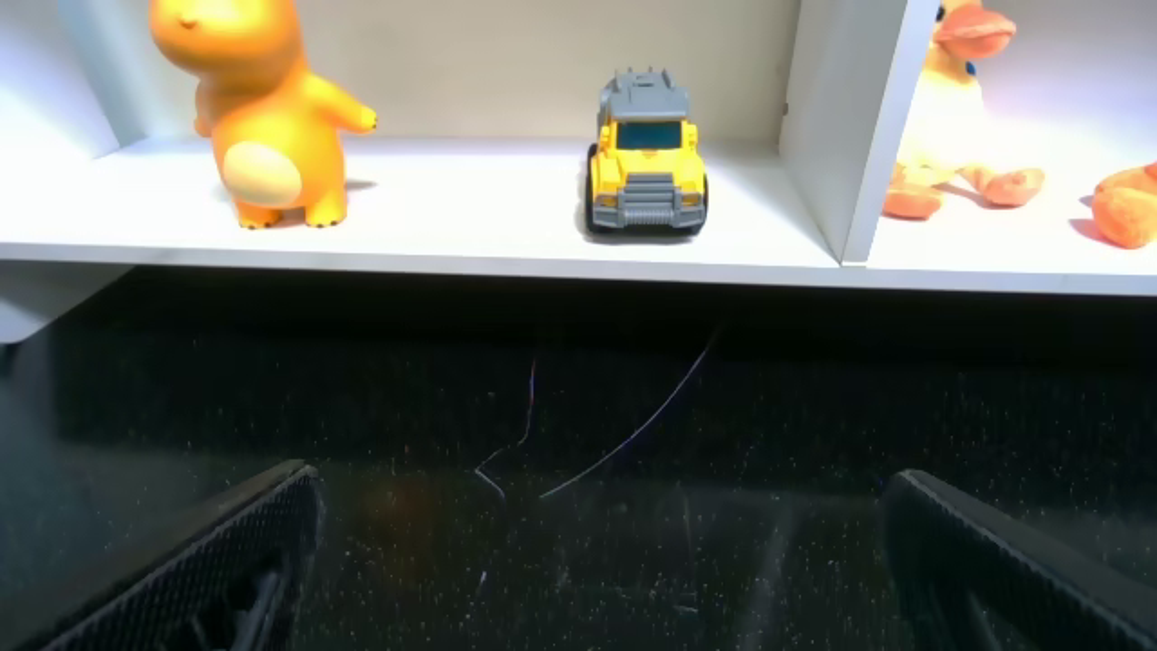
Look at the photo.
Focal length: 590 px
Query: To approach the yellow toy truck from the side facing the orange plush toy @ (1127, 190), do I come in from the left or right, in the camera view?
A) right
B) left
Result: A
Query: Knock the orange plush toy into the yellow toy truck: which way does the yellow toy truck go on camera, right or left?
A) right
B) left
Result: B
